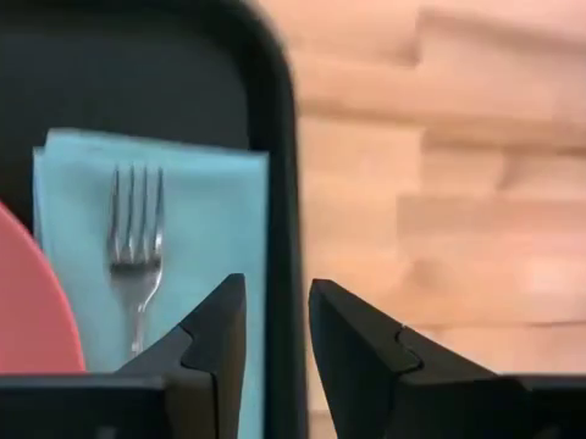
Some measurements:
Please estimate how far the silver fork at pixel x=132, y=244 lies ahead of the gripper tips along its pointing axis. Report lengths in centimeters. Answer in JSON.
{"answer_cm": 9.0}
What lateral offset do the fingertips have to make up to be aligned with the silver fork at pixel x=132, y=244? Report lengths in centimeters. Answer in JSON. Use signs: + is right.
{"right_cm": -6.7}
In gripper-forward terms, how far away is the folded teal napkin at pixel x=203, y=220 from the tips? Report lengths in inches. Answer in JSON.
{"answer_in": 4.1}
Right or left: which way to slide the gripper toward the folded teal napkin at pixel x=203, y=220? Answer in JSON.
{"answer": "left"}
